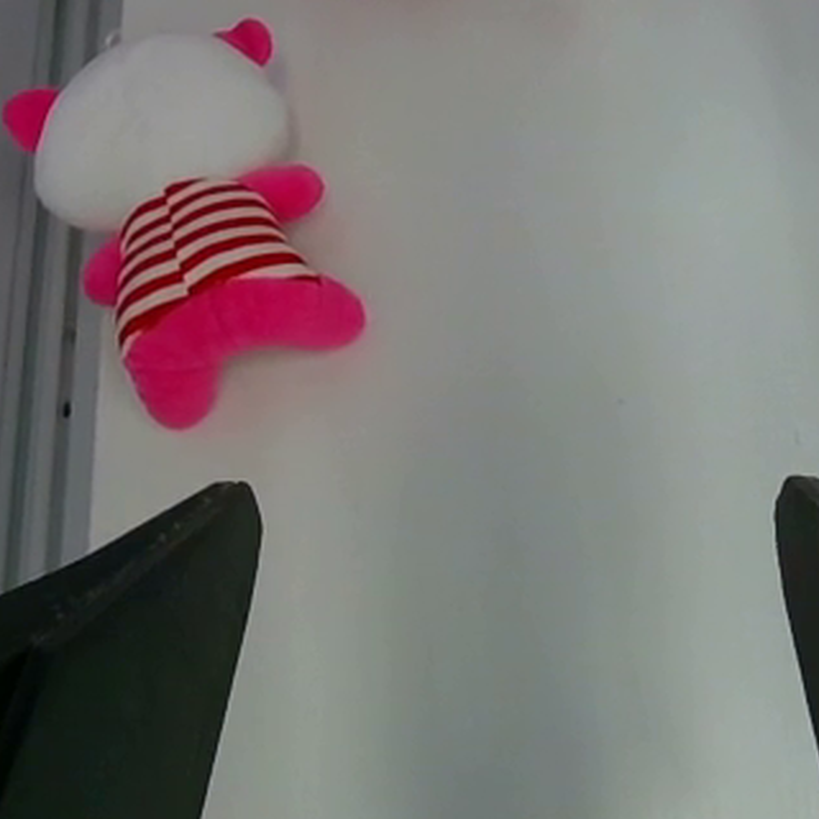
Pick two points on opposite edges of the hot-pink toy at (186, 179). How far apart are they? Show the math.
True size ≈ 16.9 cm
Edges: (120, 47), (268, 344)
Apparent size = √((268 - 120)² + (344 - 47)²) = 332 px
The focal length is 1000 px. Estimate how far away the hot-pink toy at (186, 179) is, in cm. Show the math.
Distance = focal length · true size / apparent size = 1000 · 16.9 / 332 = 50.9 cm
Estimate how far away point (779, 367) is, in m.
0.488
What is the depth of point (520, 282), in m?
0.516
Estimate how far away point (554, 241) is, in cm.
52.3
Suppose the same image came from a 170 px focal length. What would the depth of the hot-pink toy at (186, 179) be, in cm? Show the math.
Distance = focal length · true size / apparent size = 170 · 16.9 / 332 = 8.7 cm
